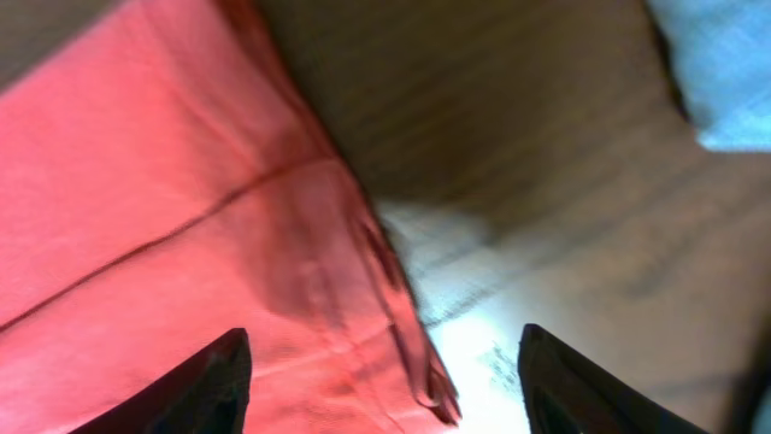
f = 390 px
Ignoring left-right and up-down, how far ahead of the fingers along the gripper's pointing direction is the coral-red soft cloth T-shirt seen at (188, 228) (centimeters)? Something like 4.4cm.
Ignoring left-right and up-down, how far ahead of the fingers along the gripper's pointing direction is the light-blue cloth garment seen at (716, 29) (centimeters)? Something like 2.1cm.
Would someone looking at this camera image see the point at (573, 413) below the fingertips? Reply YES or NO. YES.
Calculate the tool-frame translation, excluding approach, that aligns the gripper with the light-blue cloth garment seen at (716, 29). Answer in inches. Go 2.8in right and 2.9in up.
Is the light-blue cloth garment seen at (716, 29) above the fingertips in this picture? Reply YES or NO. YES.
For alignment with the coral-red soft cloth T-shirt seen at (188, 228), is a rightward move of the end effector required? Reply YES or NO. NO
